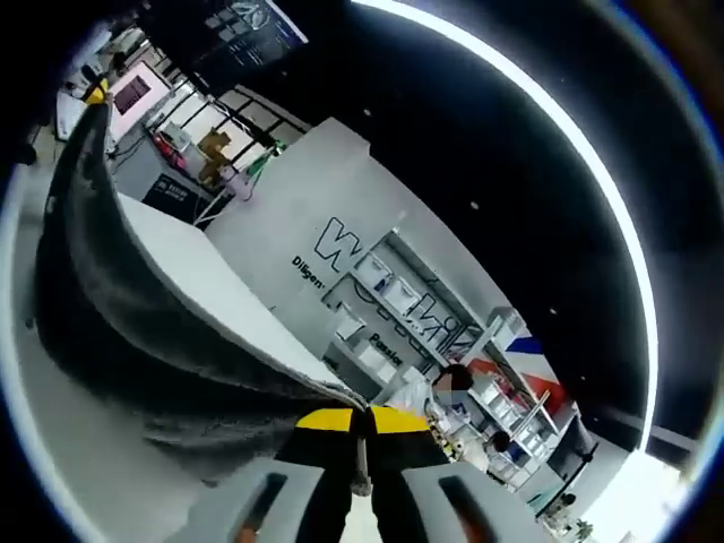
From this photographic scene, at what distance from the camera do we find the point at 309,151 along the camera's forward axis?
2.34m

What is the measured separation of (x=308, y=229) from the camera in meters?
2.26

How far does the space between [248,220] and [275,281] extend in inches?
29.29

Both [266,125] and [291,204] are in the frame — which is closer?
[291,204]

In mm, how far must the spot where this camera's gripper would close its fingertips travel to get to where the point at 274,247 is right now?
2331

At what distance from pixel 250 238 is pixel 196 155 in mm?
1186

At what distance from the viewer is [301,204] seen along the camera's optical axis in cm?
227.3

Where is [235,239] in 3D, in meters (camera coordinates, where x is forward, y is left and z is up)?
(2.194, 1.334, 0.530)

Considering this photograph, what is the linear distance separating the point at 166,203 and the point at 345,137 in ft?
6.83

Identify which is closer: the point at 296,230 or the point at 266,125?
the point at 296,230

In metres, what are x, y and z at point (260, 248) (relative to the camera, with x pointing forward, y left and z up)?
(2.210, 1.034, 0.419)

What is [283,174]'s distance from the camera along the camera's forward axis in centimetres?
229.0

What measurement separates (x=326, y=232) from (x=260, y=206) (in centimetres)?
78.9

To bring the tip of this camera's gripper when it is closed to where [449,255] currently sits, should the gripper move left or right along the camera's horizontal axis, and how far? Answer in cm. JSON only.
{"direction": "right", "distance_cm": 87.4}

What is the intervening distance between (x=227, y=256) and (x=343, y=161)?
160.4 centimetres

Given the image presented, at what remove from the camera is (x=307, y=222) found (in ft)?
7.43

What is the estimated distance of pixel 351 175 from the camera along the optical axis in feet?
7.68

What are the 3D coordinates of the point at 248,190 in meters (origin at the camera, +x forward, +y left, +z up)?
(2.206, 1.252, 1.078)

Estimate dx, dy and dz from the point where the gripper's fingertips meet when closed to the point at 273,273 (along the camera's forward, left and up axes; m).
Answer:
(2.074, 0.893, 0.220)

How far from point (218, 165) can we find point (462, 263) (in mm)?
2943

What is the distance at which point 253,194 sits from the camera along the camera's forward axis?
7.390 feet

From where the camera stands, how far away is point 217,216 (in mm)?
2192

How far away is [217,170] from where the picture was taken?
2.06m
